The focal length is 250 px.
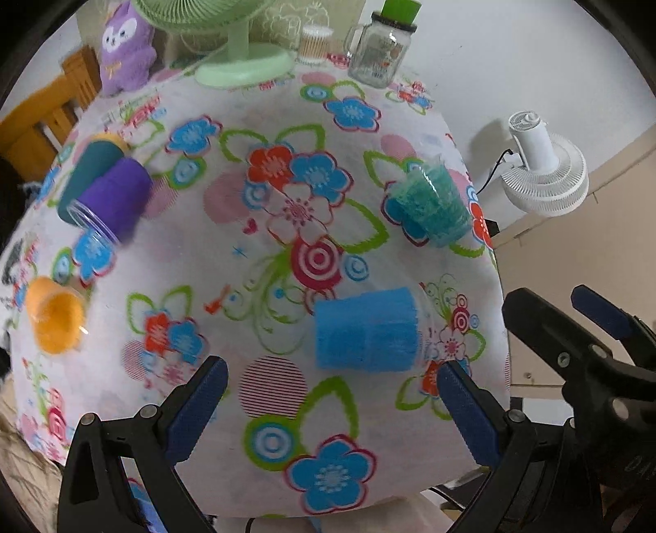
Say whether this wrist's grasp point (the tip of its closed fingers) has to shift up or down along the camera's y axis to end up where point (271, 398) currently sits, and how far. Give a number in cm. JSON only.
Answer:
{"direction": "down", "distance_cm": 6.2}

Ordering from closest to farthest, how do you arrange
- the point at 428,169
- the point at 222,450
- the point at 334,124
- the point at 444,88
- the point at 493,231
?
the point at 222,450
the point at 428,169
the point at 334,124
the point at 444,88
the point at 493,231

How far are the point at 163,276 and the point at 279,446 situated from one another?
7.49 inches

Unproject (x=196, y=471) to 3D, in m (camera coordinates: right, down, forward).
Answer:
(-0.126, 0.175, 0.163)

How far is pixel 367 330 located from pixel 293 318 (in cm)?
7.7

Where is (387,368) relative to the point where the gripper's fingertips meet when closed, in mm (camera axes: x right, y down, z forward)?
(42, 26, 43)

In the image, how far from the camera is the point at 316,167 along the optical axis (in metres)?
0.26

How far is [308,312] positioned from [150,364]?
6.32 inches

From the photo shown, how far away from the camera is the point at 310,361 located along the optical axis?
0.21 m

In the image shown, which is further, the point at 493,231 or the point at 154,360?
the point at 493,231

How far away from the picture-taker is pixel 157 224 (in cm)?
21.2

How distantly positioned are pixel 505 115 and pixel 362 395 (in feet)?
2.65

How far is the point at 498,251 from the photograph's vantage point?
1.18 meters

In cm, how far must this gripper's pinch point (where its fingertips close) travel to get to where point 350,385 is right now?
10.1

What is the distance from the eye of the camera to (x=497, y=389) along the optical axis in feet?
0.79

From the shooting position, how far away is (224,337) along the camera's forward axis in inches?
7.97

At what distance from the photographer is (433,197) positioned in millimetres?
214

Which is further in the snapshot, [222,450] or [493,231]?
[493,231]

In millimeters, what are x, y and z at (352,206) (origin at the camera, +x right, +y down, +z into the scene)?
(23, -84, 258)

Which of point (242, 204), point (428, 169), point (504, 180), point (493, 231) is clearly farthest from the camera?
point (493, 231)

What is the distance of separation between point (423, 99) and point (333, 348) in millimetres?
471

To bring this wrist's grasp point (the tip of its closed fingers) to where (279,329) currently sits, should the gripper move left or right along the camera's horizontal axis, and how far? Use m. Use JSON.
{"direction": "left", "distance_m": 0.044}

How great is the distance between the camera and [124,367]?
17.3 cm

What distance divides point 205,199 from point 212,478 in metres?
0.28

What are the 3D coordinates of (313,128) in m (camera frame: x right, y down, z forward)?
(-0.021, -0.203, 0.279)

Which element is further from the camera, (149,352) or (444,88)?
(444,88)

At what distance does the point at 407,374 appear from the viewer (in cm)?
22.6
